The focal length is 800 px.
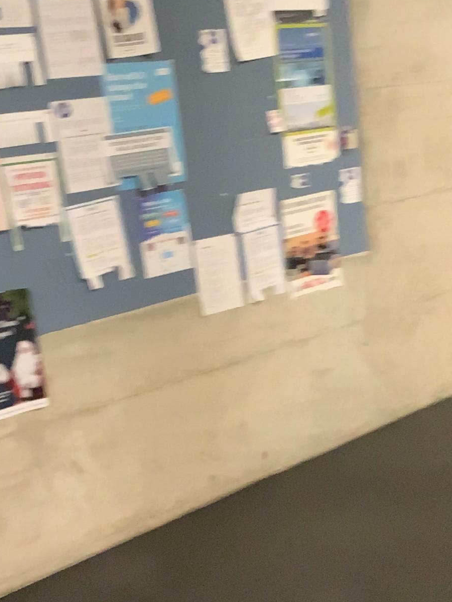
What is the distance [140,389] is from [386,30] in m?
1.87

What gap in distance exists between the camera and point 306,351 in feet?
11.3

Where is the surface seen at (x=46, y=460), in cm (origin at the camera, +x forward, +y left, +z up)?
(276, 62, -55)

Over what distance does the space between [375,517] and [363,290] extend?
107 centimetres

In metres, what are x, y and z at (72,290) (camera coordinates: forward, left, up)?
(2.76, 0.53, 0.03)

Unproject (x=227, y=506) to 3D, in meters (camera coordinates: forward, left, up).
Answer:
(3.16, -0.01, -0.82)

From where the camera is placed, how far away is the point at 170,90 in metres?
2.91

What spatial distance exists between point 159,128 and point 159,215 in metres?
0.31

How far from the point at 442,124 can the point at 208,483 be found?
1.98 m

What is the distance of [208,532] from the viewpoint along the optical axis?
117 inches

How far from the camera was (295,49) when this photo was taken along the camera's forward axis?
127 inches

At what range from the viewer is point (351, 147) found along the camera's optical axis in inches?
136

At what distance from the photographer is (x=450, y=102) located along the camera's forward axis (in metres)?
3.81

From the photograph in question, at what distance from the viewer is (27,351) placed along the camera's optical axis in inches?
105

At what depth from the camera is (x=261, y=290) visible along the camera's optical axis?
3.25 m

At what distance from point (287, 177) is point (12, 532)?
1.72 m

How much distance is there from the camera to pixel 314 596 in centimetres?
249
